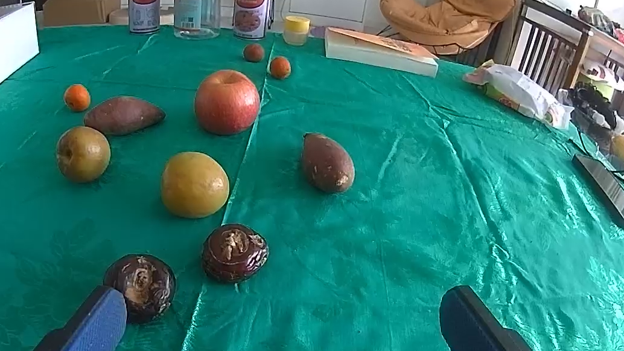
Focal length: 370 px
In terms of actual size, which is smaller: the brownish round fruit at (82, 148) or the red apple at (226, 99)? brownish round fruit
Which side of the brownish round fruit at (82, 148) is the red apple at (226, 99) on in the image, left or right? right
